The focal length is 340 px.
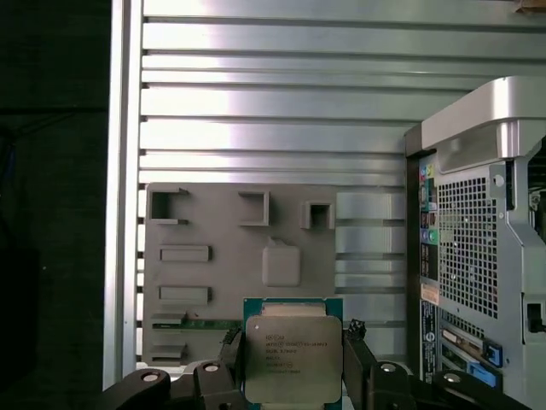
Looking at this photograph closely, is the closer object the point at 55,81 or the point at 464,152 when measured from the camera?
the point at 464,152

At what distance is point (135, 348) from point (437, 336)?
346 mm

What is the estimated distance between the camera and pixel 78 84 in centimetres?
123.4

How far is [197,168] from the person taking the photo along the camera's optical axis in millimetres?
398

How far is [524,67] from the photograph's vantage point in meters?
0.40

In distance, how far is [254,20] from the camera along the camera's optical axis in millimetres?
401

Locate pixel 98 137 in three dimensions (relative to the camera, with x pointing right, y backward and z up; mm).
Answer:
(-632, -1225, 261)

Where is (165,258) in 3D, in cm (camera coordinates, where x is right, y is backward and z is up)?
(-11.9, -37.5, -5.4)

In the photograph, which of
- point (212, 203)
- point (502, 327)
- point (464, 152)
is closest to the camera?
point (502, 327)

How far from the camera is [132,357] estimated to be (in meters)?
0.39

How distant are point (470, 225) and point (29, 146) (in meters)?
1.43

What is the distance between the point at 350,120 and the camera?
0.40 m

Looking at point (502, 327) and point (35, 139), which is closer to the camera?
point (502, 327)

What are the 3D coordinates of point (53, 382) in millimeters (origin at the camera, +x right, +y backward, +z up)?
(-778, -1190, -615)

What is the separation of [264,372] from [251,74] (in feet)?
1.13

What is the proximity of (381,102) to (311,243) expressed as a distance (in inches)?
7.39

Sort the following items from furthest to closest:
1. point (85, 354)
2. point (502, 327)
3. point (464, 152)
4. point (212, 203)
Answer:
point (85, 354), point (212, 203), point (464, 152), point (502, 327)

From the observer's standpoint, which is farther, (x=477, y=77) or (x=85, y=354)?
(x=85, y=354)

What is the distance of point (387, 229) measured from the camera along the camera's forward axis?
15.73 inches

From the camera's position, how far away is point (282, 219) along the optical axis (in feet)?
1.28

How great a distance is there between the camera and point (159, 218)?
1.216 ft

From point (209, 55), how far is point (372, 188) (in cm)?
24.9

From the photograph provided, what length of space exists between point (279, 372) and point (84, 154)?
51.26 inches
